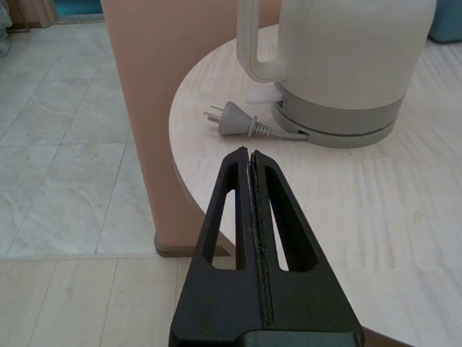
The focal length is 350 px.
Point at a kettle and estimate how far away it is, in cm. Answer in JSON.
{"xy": [356, 19], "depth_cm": 27.9}
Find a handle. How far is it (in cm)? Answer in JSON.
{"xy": [267, 71], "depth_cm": 33.3}
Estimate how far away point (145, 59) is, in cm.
66.7
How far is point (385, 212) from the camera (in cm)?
29.4
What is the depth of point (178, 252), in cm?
108.9
